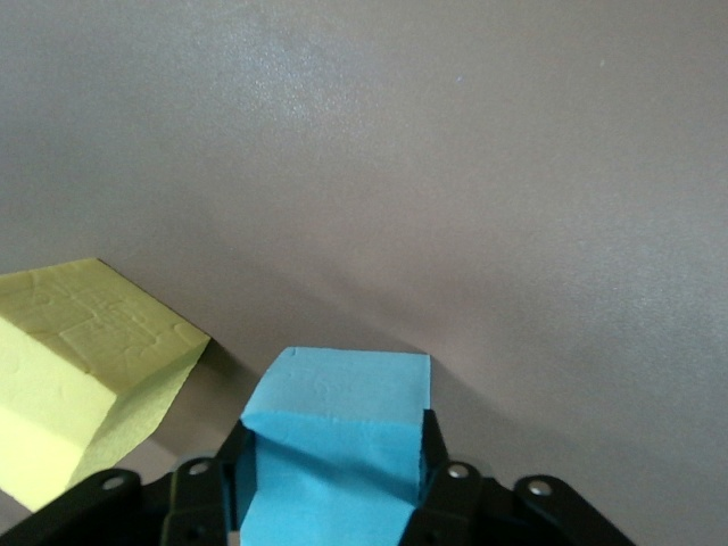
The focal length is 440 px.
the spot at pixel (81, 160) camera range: 188 mm
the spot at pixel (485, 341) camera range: 178 mm
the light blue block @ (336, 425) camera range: 135 mm
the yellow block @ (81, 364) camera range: 140 mm
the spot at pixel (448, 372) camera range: 183 mm
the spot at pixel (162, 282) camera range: 193 mm
